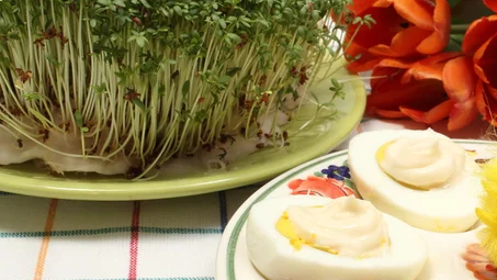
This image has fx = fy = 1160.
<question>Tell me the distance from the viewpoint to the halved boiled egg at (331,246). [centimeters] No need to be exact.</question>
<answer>36 cm</answer>
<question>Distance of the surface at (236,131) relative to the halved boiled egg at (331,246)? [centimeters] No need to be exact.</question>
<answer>10 cm</answer>
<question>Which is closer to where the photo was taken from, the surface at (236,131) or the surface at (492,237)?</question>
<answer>The surface at (492,237)</answer>
